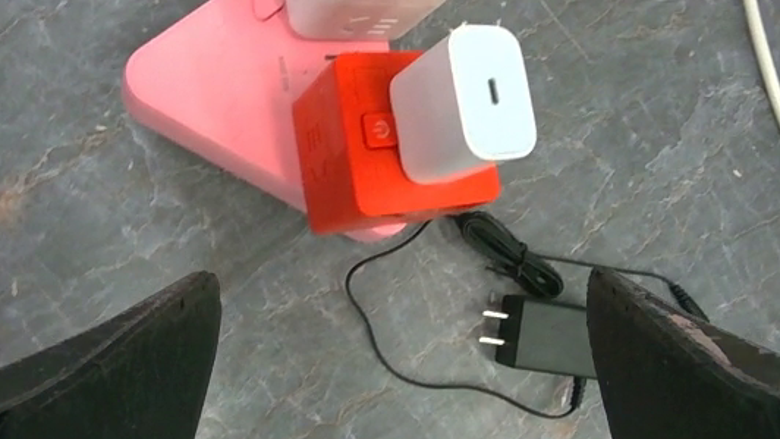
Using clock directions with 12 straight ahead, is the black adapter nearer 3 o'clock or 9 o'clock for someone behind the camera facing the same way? 3 o'clock
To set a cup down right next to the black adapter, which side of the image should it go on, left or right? right
